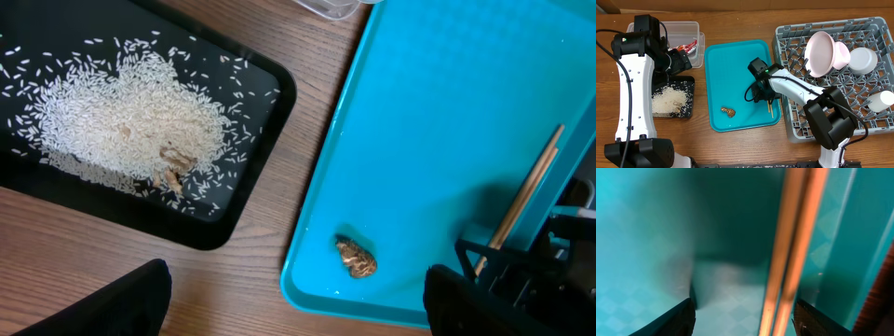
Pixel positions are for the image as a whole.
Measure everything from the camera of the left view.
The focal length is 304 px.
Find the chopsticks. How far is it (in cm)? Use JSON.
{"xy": [526, 195], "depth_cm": 36.7}
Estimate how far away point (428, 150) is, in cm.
33.2
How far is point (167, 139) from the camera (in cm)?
28.2
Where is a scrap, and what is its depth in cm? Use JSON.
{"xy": [354, 258], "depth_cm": 32.9}
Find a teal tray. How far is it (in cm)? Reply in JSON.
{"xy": [438, 111], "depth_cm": 31.9}
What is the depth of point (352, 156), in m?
0.321
